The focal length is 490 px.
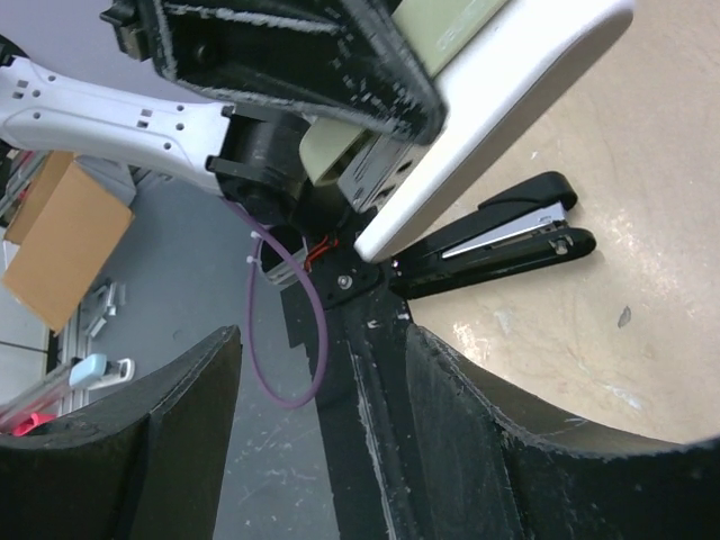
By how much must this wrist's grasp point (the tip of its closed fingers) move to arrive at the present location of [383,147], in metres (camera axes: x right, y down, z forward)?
(0.020, -0.065, 0.003)

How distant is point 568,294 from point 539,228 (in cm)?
5.0

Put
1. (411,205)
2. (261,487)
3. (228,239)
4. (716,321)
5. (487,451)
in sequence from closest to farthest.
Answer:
(487,451) < (411,205) < (716,321) < (261,487) < (228,239)

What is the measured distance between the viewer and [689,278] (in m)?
0.315

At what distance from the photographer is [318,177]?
0.172 metres

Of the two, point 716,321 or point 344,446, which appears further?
point 344,446

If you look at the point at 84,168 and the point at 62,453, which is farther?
the point at 84,168

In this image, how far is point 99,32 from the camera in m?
0.557

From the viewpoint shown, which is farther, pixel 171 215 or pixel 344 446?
pixel 171 215

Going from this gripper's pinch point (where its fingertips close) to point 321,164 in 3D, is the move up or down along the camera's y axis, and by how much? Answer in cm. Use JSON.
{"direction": "up", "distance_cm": 6.4}

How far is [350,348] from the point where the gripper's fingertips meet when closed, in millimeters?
292

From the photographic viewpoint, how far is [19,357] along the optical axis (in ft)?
7.830

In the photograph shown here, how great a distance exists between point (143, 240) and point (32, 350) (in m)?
2.301

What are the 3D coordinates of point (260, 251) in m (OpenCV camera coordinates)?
(-0.113, -0.021, 0.546)

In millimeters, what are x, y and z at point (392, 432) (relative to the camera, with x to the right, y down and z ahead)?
(25, 129, 389)

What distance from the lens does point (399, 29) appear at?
0.412ft

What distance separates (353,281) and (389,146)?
12.25 inches

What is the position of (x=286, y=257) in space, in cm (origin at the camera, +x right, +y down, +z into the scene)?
(-7.8, -1.3, 50.7)

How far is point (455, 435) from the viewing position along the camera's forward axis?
0.095 m

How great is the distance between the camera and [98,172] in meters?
0.701

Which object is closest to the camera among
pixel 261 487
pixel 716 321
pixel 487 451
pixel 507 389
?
pixel 487 451

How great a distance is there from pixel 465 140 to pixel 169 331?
558mm

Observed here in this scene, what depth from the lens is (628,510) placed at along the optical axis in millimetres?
47

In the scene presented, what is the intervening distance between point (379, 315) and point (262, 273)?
162 mm

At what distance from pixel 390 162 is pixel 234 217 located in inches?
18.86

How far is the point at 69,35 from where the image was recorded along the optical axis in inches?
21.69

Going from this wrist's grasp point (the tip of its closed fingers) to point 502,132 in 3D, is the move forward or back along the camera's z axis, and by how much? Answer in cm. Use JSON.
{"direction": "back", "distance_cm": 2.3}
